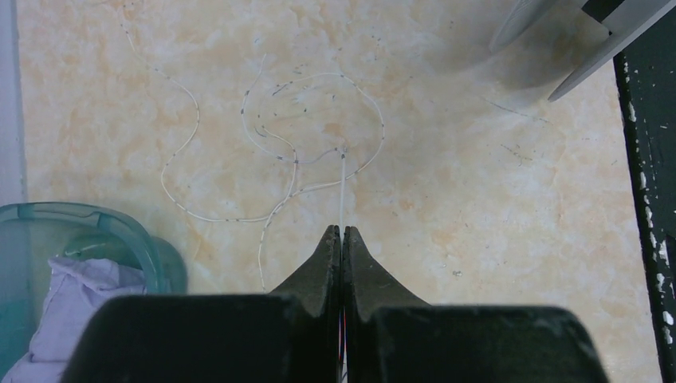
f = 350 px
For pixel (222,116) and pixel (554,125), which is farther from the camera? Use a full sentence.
In terms of distance to the camera, between pixel (222,116) and pixel (554,125) the larger belongs to pixel (222,116).

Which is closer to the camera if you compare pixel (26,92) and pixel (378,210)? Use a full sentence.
From the camera's viewpoint, the closer of pixel (26,92) and pixel (378,210) is pixel (378,210).

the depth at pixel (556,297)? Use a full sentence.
Pixel (556,297) sits 32.7cm from the camera.

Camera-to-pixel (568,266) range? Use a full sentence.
Relative to the camera, pixel (568,266) sits at a depth of 32.5cm.

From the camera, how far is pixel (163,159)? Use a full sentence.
Pixel (163,159) has a depth from the camera of 41.7cm.

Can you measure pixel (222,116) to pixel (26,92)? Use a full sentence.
The segment joining pixel (222,116) and pixel (26,92) has a length of 30.0cm.

